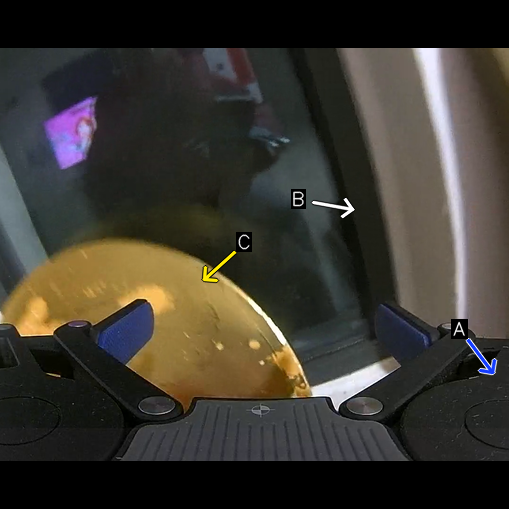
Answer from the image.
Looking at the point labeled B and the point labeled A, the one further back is the point labeled B.
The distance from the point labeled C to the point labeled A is 238 mm.
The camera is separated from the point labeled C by 281 mm.
